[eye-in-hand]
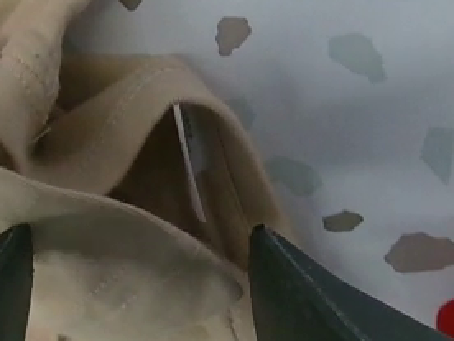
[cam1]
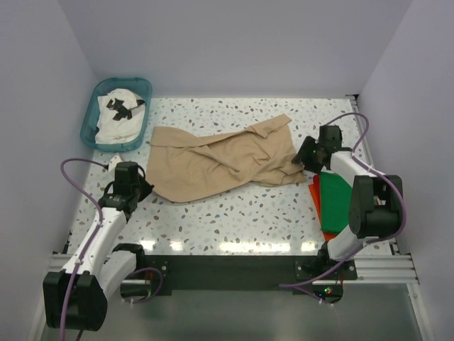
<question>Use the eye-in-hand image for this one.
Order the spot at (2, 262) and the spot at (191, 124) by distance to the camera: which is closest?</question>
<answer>spot at (2, 262)</answer>
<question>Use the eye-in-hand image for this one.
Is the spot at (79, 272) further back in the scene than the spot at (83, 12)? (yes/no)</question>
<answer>no</answer>
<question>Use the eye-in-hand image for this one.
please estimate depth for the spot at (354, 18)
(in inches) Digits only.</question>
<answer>6.3</answer>
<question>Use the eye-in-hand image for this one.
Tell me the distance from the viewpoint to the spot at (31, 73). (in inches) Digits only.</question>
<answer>5.8</answer>
